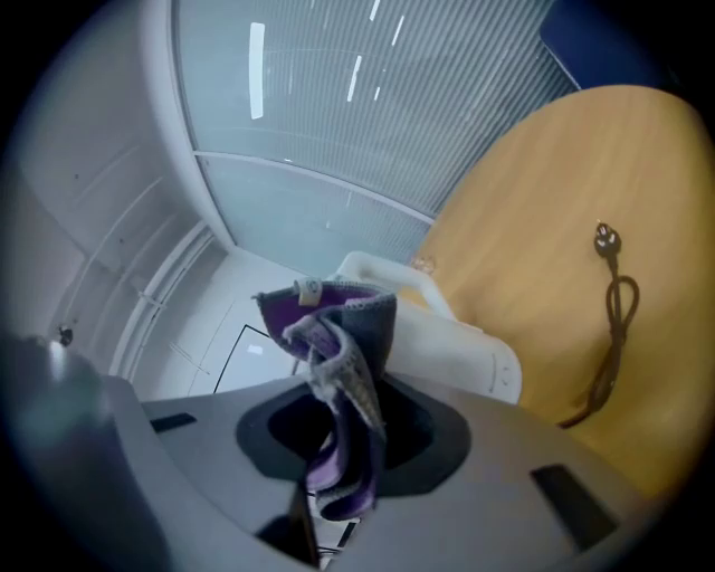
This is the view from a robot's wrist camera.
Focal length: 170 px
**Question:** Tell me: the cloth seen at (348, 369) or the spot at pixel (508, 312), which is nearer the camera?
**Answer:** cloth seen at (348, 369)

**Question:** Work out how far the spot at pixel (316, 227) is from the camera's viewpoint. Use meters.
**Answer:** 1.08

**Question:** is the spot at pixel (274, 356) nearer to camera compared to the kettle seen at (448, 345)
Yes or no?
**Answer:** No.

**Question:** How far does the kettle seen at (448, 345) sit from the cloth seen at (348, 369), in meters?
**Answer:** 0.13

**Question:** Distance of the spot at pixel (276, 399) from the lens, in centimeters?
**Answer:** 6

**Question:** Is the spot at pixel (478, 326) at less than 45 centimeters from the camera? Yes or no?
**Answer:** Yes.

